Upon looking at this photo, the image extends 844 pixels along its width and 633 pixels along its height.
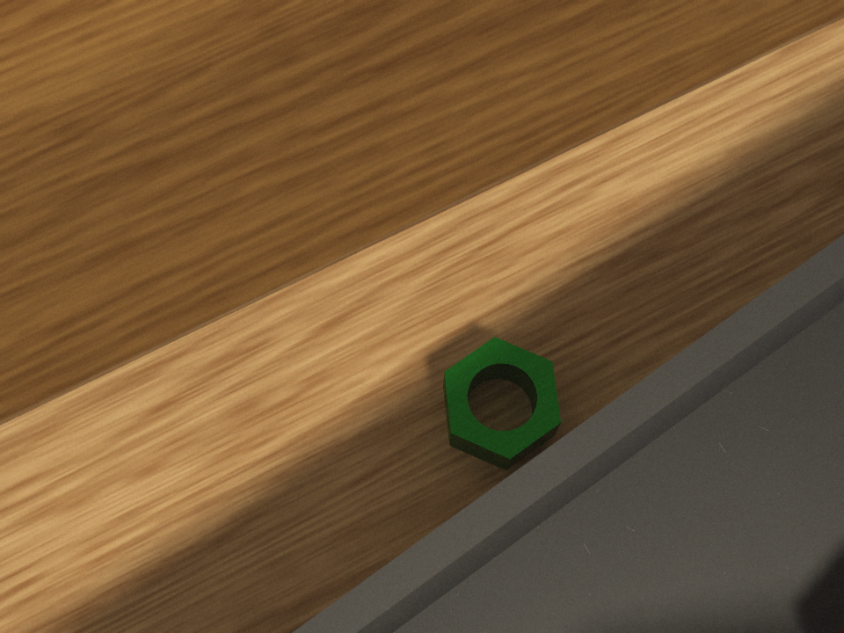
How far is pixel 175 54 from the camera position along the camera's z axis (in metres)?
1.305

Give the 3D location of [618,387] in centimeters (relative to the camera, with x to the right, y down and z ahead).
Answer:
(6.0, 2.2, 37.6)

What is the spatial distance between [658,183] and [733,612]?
137mm

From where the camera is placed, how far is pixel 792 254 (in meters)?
0.390

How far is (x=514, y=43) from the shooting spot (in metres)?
1.311

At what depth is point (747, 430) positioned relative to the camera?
1.210 feet

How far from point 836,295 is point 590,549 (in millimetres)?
101

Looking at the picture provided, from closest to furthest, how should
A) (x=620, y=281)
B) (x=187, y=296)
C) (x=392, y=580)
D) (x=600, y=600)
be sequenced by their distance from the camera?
1. (x=392, y=580)
2. (x=600, y=600)
3. (x=620, y=281)
4. (x=187, y=296)

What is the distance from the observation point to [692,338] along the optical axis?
38.1 centimetres

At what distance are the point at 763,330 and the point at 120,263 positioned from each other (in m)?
1.005

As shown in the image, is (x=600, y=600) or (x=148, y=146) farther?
(x=148, y=146)

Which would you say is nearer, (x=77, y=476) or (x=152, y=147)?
(x=77, y=476)

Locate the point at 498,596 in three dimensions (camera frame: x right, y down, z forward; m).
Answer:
(0.022, 0.081, 0.353)

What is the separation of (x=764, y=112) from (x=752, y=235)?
4.4 cm

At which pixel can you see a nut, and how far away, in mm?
[517,372], 365 mm

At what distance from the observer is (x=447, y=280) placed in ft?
1.269

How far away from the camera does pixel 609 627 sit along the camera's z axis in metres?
0.350

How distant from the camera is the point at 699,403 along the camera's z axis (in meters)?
0.358
